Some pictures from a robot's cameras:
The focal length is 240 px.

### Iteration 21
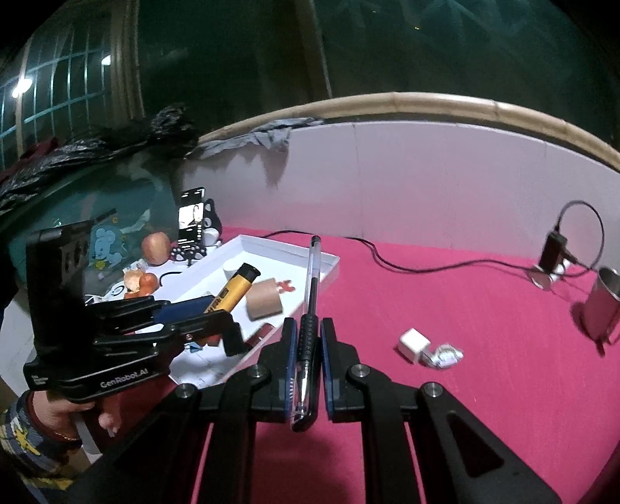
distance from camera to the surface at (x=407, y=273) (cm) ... 39

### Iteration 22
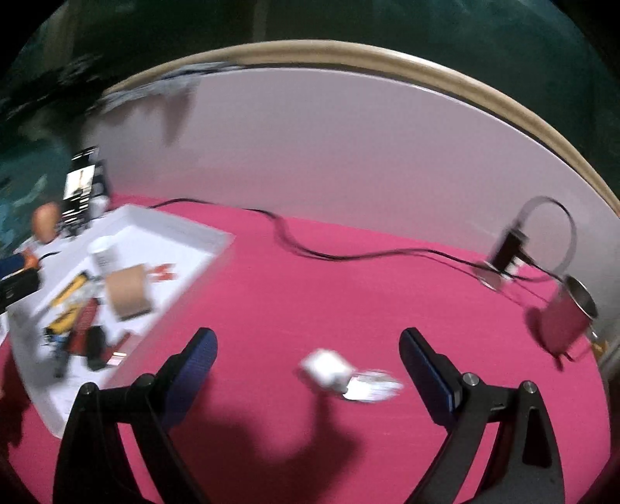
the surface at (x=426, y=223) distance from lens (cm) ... 36
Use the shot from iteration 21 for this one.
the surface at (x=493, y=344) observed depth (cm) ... 22

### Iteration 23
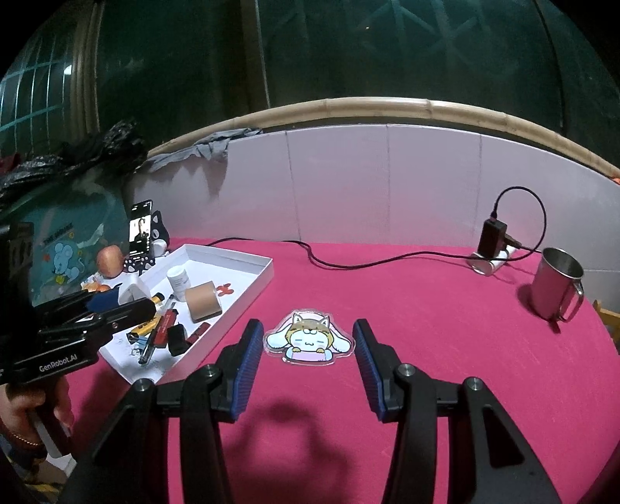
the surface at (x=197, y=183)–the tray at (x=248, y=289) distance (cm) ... 35
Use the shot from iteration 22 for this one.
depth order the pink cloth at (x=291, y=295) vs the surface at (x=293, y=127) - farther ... surface at (x=293, y=127)
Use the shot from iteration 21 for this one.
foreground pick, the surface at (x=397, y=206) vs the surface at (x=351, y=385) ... surface at (x=351, y=385)
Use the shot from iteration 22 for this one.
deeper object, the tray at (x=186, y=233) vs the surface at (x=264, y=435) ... tray at (x=186, y=233)
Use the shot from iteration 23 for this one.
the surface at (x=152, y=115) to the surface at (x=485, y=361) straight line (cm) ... 110
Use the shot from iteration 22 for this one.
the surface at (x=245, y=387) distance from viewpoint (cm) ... 18
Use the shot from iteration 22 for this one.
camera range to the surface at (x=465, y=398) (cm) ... 6
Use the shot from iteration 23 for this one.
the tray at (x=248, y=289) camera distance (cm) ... 35
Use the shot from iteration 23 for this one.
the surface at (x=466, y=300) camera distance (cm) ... 31
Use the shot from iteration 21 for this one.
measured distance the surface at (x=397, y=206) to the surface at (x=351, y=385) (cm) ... 42
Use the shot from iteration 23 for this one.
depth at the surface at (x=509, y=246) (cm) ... 36
